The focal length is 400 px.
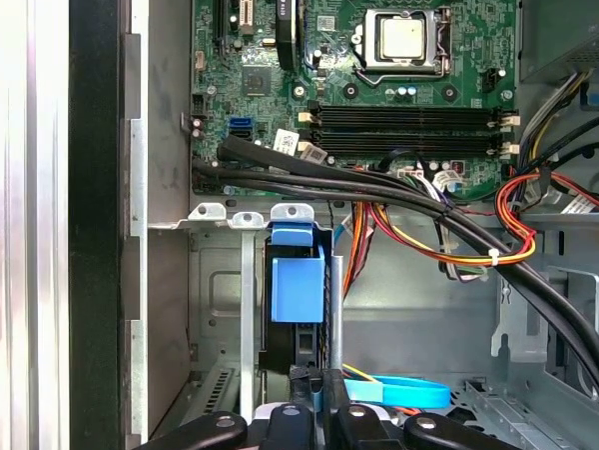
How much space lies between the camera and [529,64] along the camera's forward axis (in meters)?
0.299

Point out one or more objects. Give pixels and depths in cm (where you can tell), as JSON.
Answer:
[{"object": "flat blue cable", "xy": [401, 392]}, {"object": "disk", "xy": [297, 285], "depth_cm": 15.8}]

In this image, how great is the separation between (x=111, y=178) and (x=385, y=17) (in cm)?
24.8

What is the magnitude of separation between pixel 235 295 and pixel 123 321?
0.555 feet

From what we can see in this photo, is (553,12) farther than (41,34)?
No

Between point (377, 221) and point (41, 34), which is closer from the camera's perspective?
point (377, 221)

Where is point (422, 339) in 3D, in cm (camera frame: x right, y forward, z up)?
(10.0, 31.9, -9.2)

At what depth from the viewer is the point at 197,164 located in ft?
0.901

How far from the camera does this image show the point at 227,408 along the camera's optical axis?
0.236 metres

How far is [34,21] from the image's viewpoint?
1.011 ft

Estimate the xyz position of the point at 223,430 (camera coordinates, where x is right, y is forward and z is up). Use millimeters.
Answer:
(-19, 96, -51)

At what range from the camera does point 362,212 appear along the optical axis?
0.808ft

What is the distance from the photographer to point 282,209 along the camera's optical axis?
6.21 inches

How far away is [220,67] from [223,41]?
19 millimetres

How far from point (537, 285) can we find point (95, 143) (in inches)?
8.84

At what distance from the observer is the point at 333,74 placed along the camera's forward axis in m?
0.299

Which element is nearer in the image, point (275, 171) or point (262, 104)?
point (275, 171)

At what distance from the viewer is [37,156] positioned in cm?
31.1
